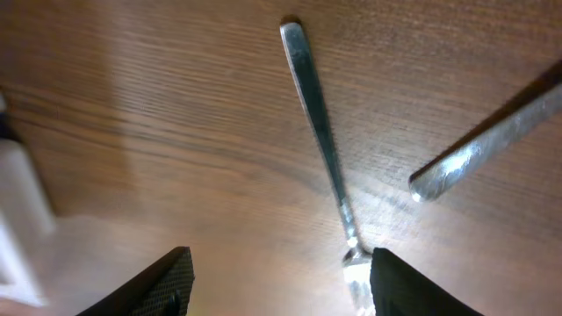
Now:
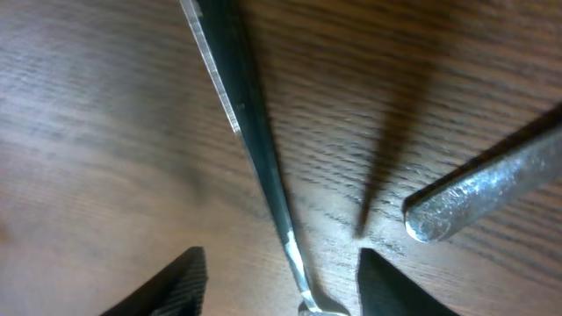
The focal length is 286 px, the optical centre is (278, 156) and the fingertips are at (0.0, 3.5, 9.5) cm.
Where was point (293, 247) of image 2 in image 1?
[344, 209]
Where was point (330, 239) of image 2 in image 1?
[365, 205]
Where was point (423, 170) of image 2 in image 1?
[418, 159]
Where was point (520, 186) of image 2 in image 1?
[471, 165]
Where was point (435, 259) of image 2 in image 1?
[430, 215]
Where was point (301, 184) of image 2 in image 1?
[348, 171]
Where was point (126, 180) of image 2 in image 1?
[238, 173]
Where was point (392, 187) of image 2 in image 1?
[402, 170]
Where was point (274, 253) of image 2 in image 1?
[329, 218]
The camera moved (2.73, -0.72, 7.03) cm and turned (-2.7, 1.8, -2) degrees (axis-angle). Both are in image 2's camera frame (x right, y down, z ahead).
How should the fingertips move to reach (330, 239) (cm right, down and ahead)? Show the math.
In image 1: (365, 205)
Lens distortion: small
With the camera's turn undone = (365, 205) rotated by (2.7, -1.8, 2) degrees = (353, 194)
Disparity in y = 194 − 239 = -45 px
Pixels from centre = 194 − 156 = 38 px
Depth = (focal length × move down − pixels from centre × move ahead) / disparity = (286 × (-0.72) − 38 × 7.03) / (-45) = (-205.92 − 267.14) / (-45) = -473.06 / (-45) = 10.5 cm
Right of the camera = (x − centre x) × depth / focal length = (330 − 278) × 10.5 / 286 = 1.9 cm
Down from the camera = (y − centre y) × depth / focal length = (239 − 156) × 10.5 / 286 = 3.0 cm
Offset = (right, down, depth) − fingertips = (1.9, 3.0, 10.5) − (0.0, 3.5, 9.5) = (1.9, -0.5, 1.0) cm
Between the fingers? maybe
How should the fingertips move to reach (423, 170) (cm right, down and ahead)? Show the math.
In image 1: (418, 159)
Lens distortion: small
With the camera's turn undone = (418, 159) rotated by (2.7, -1.8, 2) degrees = (407, 150)
Disparity in y = 150 − 170 = -20 px
Pixels from centre = 150 − 156 = -6 px
Depth = (focal length × move down − pixels from centre × move ahead) / disparity = (286 × (-0.72) − (-6) × 7.03) / (-20) = (-205.92 − (-42.18)) / (-20) = -163.74 / (-20) = 8.2 cm
Right of the camera = (x − centre x) × depth / focal length = (423 − 278) × 8.2 / 286 = 4.2 cm
Down from the camera = (y − centre y) × depth / focal length = (170 − 156) × 8.2 / 286 = 0.4 cm
Offset = (right, down, depth) − fingertips = (4.2, 0.4, 8.2) − (0.0, 3.5, 9.5) = (4.2, -3.1, -1.3) cm
Between the fingers? no
